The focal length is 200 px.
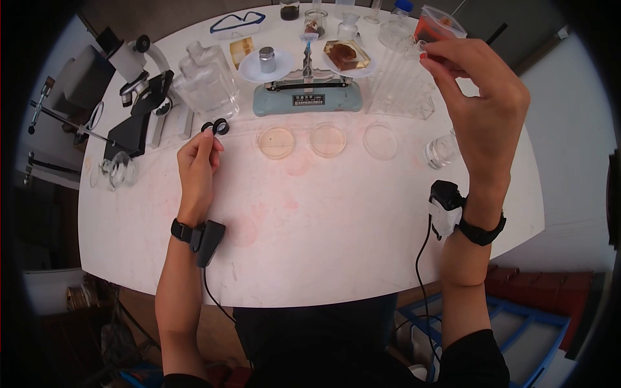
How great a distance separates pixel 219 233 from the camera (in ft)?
0.830

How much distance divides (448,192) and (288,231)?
9.05 inches

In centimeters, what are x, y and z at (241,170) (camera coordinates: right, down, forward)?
(-12.7, -4.6, 30.5)

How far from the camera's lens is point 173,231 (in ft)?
0.759

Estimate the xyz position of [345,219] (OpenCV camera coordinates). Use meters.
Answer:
(0.042, 0.033, 0.311)

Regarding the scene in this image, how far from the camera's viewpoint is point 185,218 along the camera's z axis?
9.14 inches

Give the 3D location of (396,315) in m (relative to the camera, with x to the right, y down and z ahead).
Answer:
(0.468, 0.705, 0.984)

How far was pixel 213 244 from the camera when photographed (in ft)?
0.810

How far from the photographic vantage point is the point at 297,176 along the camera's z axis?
31.3 cm

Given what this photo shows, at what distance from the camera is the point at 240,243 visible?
11.48 inches

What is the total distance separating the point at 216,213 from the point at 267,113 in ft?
0.631

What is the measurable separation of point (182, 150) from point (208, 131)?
0.048 m

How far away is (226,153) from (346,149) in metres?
0.204

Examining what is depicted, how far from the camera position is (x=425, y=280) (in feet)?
1.029

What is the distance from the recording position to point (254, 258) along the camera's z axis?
11.44 inches

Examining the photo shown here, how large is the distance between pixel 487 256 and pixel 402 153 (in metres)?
0.230

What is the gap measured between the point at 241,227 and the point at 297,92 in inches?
9.38

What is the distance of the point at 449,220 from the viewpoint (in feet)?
0.601
